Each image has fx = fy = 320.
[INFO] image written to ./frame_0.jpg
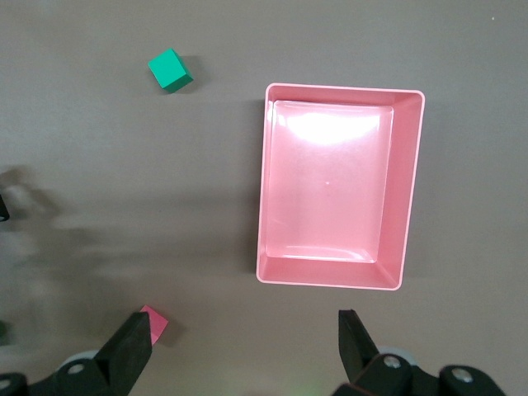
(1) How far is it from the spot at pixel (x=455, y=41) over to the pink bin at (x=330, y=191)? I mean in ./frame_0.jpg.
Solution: Approximately 33.8 centimeters.
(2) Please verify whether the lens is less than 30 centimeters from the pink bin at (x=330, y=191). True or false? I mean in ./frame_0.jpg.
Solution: False.
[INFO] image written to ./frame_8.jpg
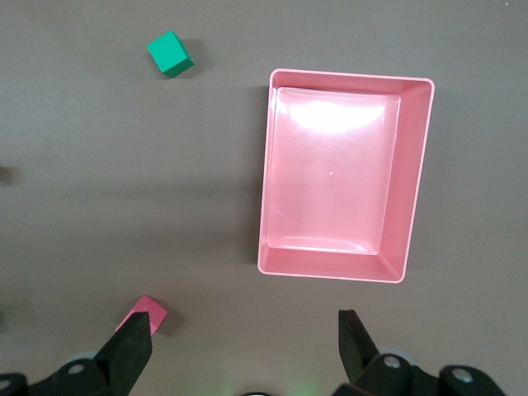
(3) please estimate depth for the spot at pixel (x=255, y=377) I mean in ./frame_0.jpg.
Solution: Approximately 68.0 centimeters.
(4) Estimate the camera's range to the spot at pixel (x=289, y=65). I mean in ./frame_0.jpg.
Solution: Approximately 57.0 centimeters.
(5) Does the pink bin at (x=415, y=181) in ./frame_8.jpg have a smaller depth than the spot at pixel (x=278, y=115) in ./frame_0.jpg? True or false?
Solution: True.
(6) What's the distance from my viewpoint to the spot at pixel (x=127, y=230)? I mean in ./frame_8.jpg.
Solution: Approximately 62.6 centimeters.
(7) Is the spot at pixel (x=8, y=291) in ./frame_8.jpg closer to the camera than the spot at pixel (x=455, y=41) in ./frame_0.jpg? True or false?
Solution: False.
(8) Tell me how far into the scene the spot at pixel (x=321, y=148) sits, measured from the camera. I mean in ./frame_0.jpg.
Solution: Approximately 59.5 centimeters.
